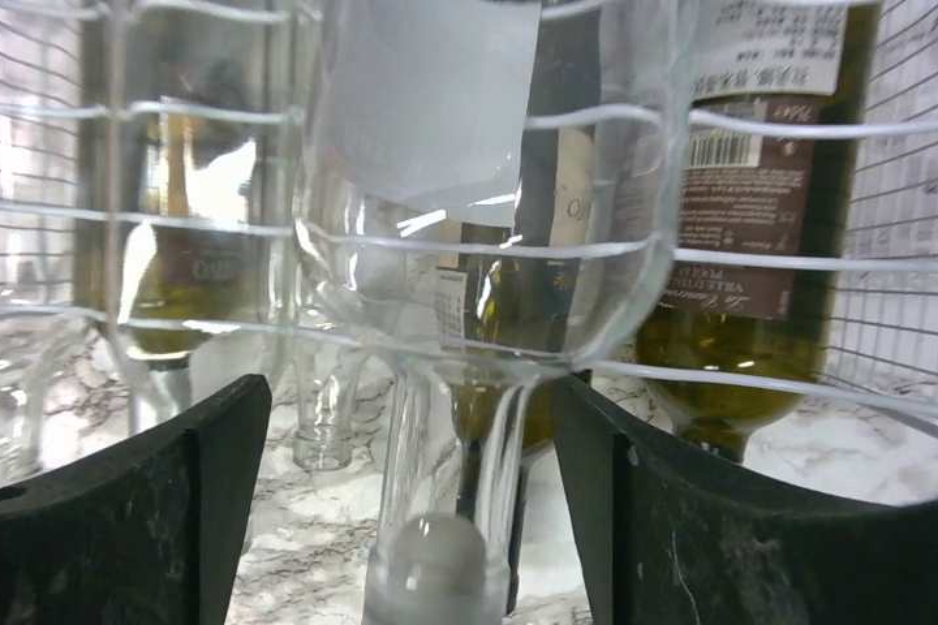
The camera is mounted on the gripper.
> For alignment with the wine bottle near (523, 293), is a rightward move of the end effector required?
Yep
